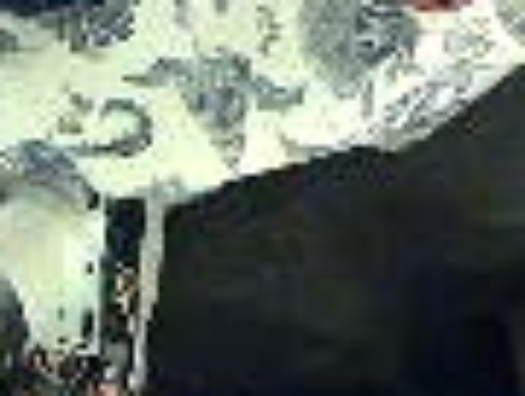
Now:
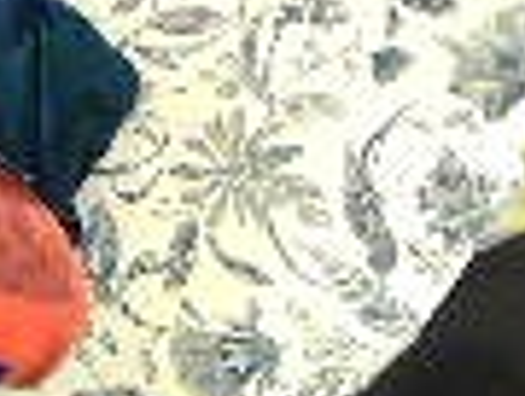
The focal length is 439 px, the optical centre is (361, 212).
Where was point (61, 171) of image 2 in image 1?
out of view
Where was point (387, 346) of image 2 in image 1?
[518, 52]
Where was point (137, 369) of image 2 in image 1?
[251, 33]
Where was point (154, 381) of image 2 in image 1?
[271, 50]
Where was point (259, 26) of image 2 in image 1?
out of view
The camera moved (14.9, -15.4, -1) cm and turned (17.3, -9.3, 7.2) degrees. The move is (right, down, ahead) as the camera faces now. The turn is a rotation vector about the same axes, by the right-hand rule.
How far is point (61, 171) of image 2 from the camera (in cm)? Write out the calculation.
In image 1: out of view, so can't triangulate
Estimated depth ~ 27.5 cm
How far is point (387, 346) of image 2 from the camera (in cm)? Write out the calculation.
In image 1: (518, 52)
Lens distortion: too large to triangulate
Estimated depth ~ 34.3 cm
